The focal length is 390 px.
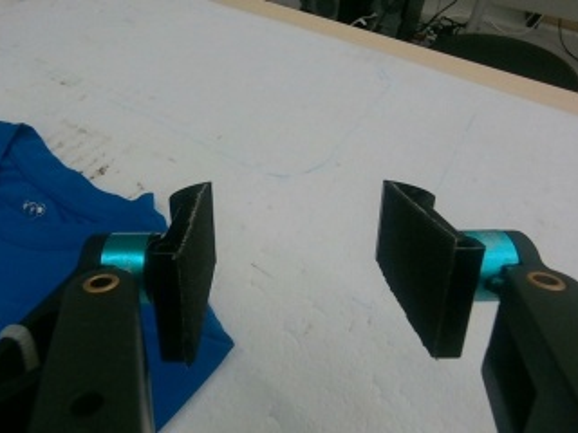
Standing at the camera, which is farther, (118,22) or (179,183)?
(118,22)

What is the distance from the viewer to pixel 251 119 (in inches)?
11.64

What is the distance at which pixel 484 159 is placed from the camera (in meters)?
0.285

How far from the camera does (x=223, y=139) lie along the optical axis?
278 mm

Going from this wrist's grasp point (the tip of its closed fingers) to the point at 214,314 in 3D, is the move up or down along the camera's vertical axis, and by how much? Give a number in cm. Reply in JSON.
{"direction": "down", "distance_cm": 4.0}

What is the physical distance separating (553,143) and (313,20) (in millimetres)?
254

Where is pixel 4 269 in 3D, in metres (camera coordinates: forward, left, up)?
(0.189, 0.147, -0.028)

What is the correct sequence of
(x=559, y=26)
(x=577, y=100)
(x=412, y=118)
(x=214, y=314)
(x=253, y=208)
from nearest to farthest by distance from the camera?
(x=214, y=314), (x=253, y=208), (x=412, y=118), (x=577, y=100), (x=559, y=26)

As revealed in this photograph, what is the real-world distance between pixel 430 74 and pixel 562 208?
163 mm

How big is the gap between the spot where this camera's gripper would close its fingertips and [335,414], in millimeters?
94

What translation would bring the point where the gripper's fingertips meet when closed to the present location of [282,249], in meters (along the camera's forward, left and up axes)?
(0.107, 0.004, -0.010)

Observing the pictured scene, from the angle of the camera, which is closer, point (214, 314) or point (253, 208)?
point (214, 314)

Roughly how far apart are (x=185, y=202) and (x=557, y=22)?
2417mm

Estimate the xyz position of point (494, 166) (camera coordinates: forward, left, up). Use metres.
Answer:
(0.280, -0.140, 0.034)

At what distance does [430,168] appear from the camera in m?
0.274

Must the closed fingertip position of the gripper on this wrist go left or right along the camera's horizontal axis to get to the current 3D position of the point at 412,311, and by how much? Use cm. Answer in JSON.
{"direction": "right", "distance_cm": 3.1}

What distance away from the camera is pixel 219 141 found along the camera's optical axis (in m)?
0.276

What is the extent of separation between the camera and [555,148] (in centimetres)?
30.0

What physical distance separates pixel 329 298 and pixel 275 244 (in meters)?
0.043

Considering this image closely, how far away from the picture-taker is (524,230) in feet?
0.800

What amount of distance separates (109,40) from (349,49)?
233 millimetres

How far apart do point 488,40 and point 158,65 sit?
0.866 m

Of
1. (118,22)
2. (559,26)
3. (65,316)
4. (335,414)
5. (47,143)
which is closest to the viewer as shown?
(65,316)

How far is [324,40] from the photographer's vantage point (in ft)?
1.272

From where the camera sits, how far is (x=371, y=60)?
14.50 inches

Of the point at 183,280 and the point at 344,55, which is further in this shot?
the point at 344,55

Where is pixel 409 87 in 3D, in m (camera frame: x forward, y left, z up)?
(0.341, -0.101, 0.109)
